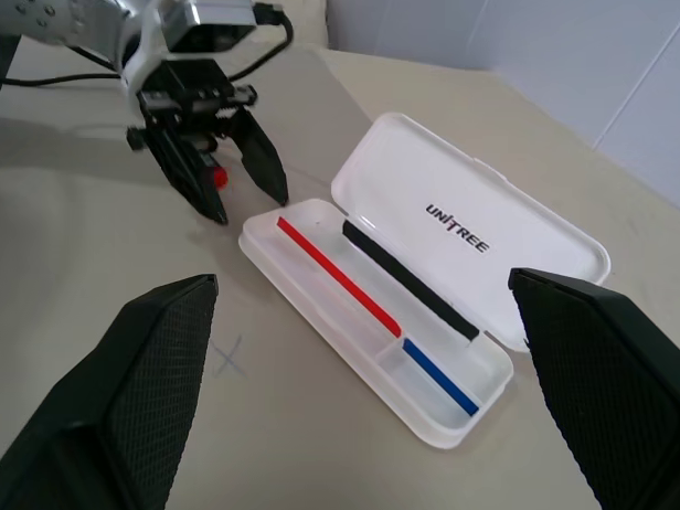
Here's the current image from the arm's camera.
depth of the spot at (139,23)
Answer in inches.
10.2in or so.
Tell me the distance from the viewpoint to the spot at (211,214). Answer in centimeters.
Maybe 28.7cm.
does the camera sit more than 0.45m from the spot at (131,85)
no
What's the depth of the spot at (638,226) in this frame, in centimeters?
About 58.2cm from the camera.
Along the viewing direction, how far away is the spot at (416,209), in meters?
About 0.295m from the camera.
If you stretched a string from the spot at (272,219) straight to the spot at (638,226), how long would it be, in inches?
Looks like 20.3in.
